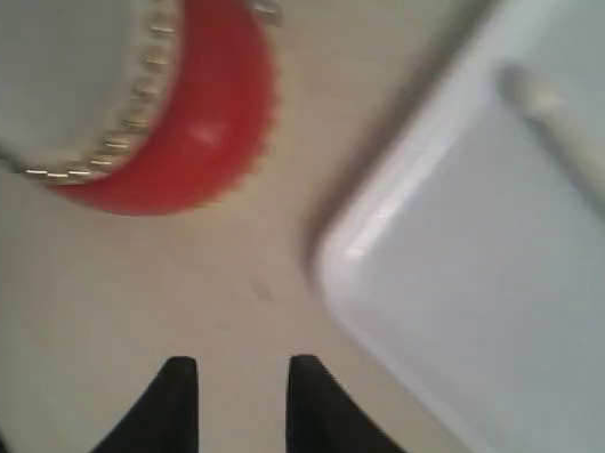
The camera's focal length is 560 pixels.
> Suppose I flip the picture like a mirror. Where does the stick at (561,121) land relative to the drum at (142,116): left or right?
left
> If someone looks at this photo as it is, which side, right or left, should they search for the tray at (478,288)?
right
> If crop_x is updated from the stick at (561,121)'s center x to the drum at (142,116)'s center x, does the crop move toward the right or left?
left
